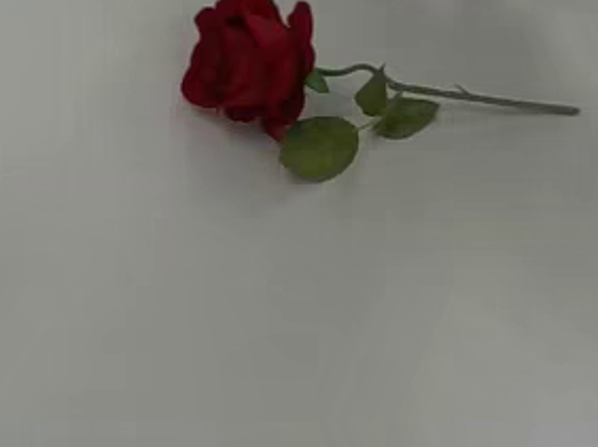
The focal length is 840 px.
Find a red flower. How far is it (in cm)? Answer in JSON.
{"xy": [242, 58], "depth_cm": 49.1}
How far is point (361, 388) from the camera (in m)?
0.461
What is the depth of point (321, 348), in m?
0.469
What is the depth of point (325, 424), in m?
0.444
